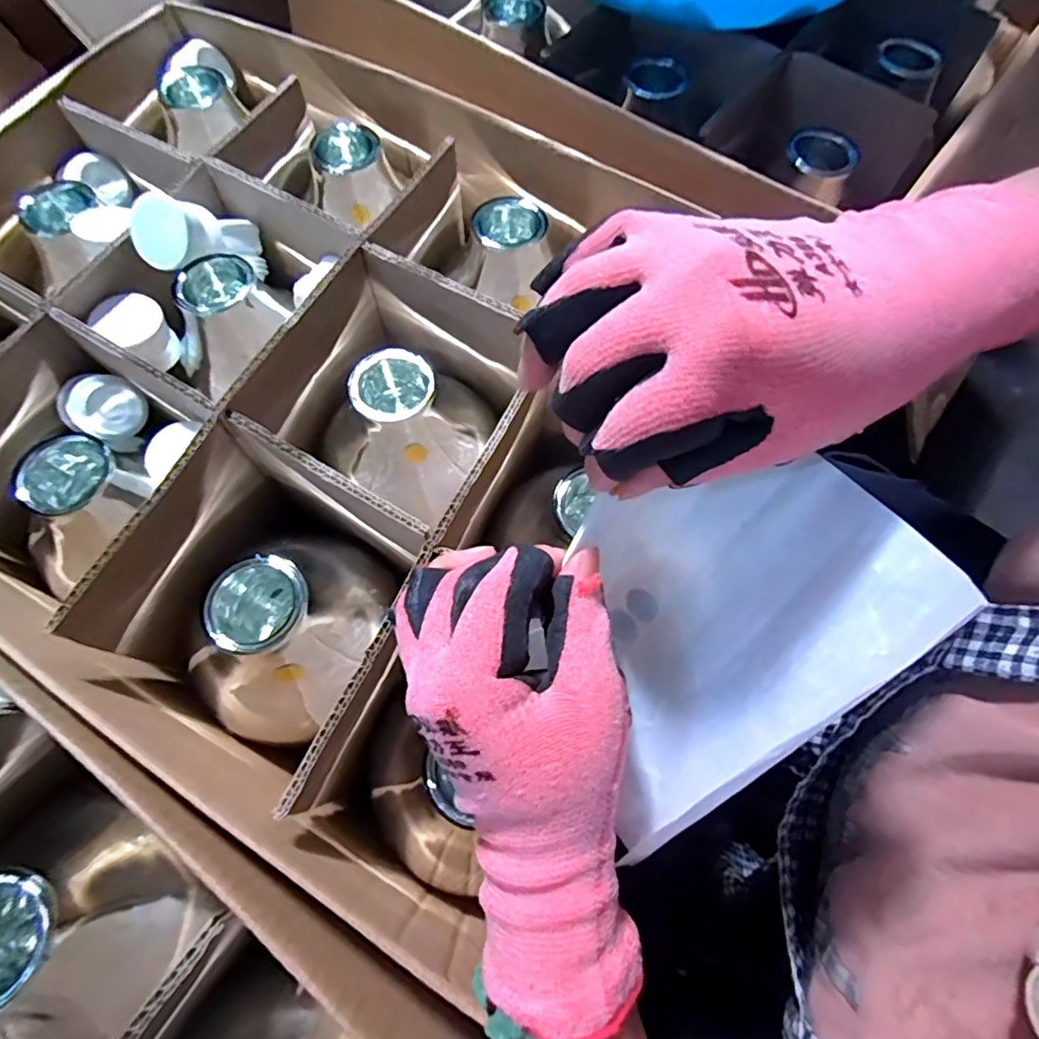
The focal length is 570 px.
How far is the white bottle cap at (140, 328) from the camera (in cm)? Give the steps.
Edge pixels: (92, 310), (179, 360)
Physical span ≈ 6.8 cm
Span in pixels = sqrt((179 - 92)^2 + (360 - 310)^2) = 100 px
Distance = focal length * physical span / span in pixels = 570 * 6.8 / 100 = 38.8 cm
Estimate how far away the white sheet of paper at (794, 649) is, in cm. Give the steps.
Edge pixels: (622, 862), (984, 597)
Physical span ≈ 17.0 cm
Span in pixels = sqrt((984 - 622)^2 + (862 - 597)^2) = 449 px
Distance = focal length * physical span / span in pixels = 570 * 17.0 / 449 = 21.6 cm
